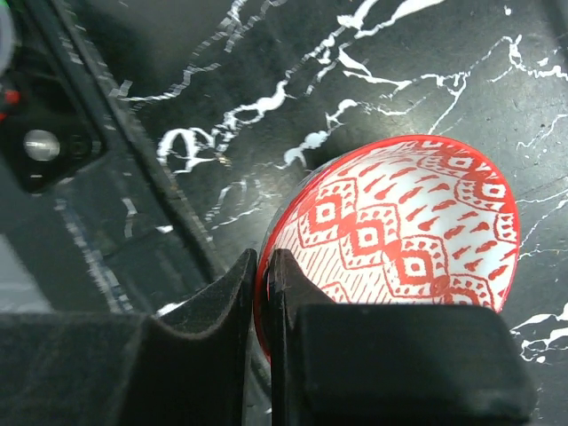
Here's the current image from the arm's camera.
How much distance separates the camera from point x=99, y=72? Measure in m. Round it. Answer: Roughly 0.21 m.
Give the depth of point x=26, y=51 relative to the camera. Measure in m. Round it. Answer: Roughly 0.21 m.
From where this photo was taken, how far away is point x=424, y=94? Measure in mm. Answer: Roughly 191 mm.
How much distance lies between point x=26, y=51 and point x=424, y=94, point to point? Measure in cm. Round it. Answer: Roughly 24 cm.
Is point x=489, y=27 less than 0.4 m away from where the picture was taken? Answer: Yep.
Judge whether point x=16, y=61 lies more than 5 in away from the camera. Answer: Yep.
